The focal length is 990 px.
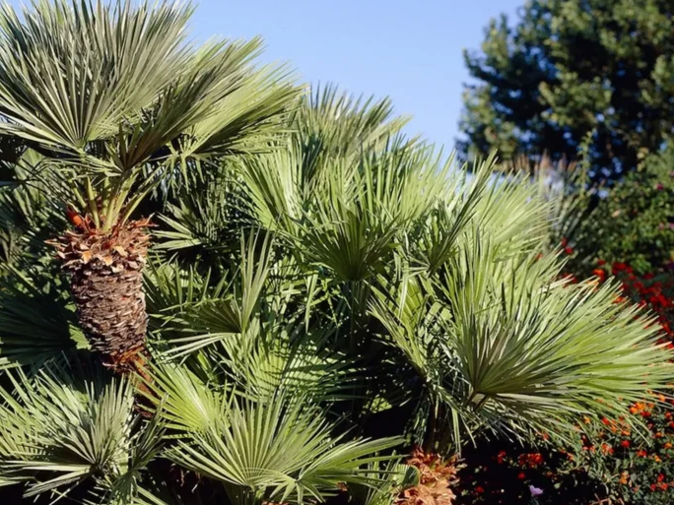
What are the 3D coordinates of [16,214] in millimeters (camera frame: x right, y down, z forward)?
(-2178, -262, 6617)

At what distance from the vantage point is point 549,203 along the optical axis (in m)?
7.32

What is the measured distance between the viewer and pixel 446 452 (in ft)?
19.9

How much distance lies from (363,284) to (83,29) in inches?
80.6

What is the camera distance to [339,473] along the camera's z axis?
5.07m

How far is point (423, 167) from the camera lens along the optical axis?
603cm

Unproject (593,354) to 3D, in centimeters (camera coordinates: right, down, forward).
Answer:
(133, 53, 522)

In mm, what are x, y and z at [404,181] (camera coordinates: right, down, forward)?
(390, -411, 5792)

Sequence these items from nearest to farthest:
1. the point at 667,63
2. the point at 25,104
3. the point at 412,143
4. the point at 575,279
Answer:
the point at 25,104 < the point at 412,143 < the point at 575,279 < the point at 667,63

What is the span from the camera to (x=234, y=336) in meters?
5.54

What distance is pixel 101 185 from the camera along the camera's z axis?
212 inches

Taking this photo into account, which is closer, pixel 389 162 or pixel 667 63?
pixel 389 162

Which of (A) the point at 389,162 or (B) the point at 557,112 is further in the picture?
(B) the point at 557,112

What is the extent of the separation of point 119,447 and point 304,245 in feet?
4.96

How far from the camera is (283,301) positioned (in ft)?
18.9

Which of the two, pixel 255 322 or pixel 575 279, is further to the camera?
pixel 575 279

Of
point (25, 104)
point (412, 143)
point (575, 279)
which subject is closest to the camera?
point (25, 104)

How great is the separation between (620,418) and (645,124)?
621 inches

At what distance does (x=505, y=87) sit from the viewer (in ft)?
76.5

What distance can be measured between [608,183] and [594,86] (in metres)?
2.32

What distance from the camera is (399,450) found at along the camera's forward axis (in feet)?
20.3

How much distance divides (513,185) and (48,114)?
2968 mm

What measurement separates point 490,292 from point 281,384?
1.26 m
